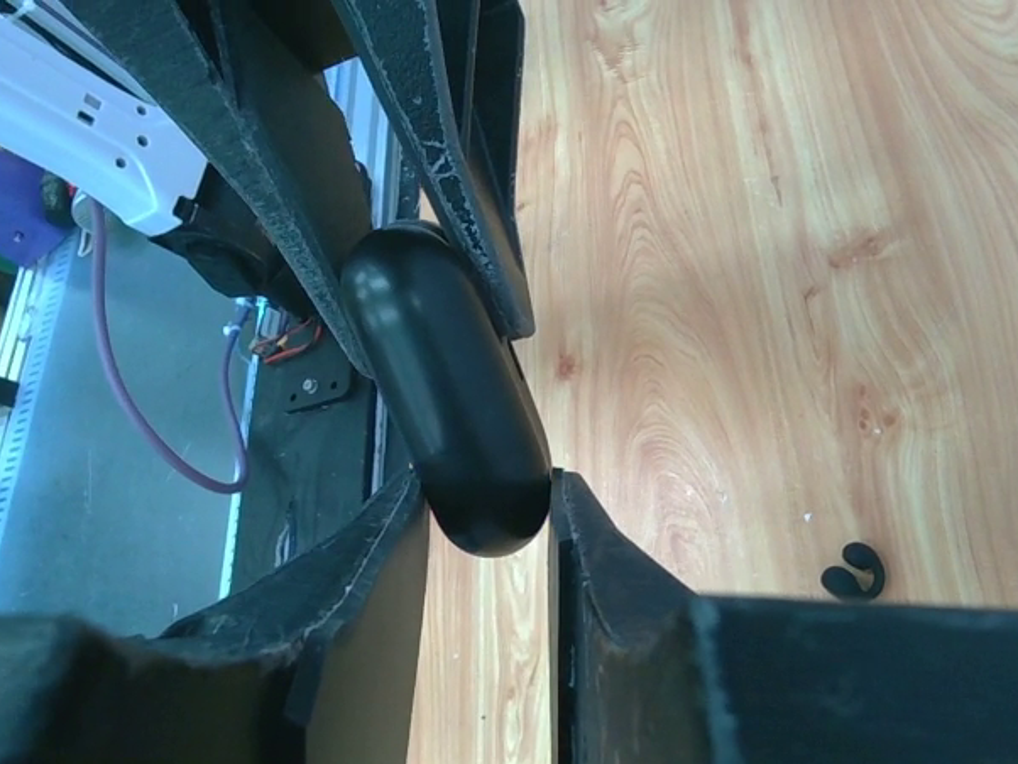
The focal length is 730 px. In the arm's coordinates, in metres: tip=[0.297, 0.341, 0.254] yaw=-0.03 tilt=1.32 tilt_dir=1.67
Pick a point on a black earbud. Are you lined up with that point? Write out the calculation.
Black earbud: at (831, 582)
Spot straight below the gripper: (479, 489)
Offset right in the picture: about 0.047 m
Offset up in the picture: about 0.011 m (as if seen from straight overhead; perspective puts the point's pixel below the landing spot)
Picture right, in the arm's axes = (cos(yaw), sin(yaw)) = (cos(-0.03), sin(-0.03)) = (1.000, -0.030)
Picture up, in the arm's axes = (-sin(yaw), cos(yaw)) = (0.030, 1.000)
Move = offset right * picture right + offset up * picture up = 0.047 * (1.000, -0.030) + 0.011 * (0.030, 1.000) = (0.047, 0.010) m
New position = tip + move = (0.297, 0.341) + (0.047, 0.010) = (0.344, 0.351) m
Distance to move = sqrt(0.047^2 + 0.010^2) = 0.048 m
Lined up (within 0.02 m)? 0.048 >= 0.02, so no
